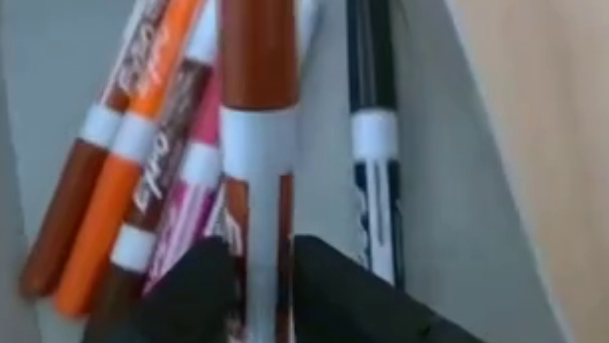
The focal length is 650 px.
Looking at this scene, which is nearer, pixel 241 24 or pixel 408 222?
pixel 241 24

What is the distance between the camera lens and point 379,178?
157 mm

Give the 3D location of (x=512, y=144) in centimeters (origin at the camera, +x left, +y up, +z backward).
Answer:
(-4.9, 0.7, -16.6)

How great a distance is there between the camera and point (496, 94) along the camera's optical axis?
0.552ft

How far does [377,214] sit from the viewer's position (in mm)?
156

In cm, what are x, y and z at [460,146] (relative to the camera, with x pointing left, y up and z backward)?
(-3.8, 0.6, -16.6)

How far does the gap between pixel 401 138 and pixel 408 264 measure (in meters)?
0.031

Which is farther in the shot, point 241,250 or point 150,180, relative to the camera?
point 150,180

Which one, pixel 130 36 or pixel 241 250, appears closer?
pixel 241 250

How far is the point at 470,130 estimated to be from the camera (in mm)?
167

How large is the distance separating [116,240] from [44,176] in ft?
0.123

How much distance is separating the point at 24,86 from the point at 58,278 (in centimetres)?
6.4

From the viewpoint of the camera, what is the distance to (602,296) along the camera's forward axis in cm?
15.6

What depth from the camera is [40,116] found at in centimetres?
19.1

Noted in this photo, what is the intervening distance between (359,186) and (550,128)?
0.156 feet

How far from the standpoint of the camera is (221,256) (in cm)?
9.5

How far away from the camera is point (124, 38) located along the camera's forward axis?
181 mm

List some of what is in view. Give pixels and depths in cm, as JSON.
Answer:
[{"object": "orange-and-white marker", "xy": [142, 136], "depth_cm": 17.2}]
